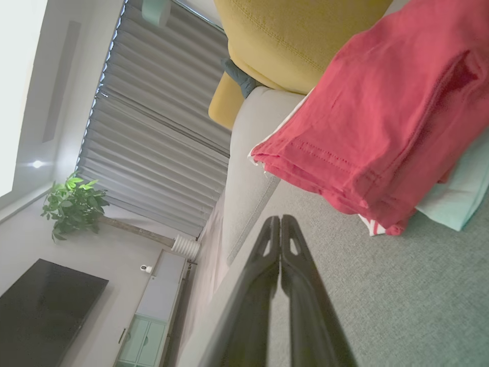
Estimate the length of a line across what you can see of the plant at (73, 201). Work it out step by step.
True span: about 66.4 cm
Endpoints: (68, 178), (79, 229)
Apparent span = sqrt((79 - 68)^2 + (229 - 178)^2) = 52 px
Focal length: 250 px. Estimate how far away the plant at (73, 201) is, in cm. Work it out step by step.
Depth = focal length * true span / apparent span = 250 * 66.4 / 52 = 319.2 cm
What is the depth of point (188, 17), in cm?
309.2
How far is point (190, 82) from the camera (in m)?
3.40
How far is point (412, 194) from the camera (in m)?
0.14
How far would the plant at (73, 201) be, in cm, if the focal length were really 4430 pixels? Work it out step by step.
Depth = focal length * true span / apparent span = 4430 * 66.4 / 52 = 5656.8 cm
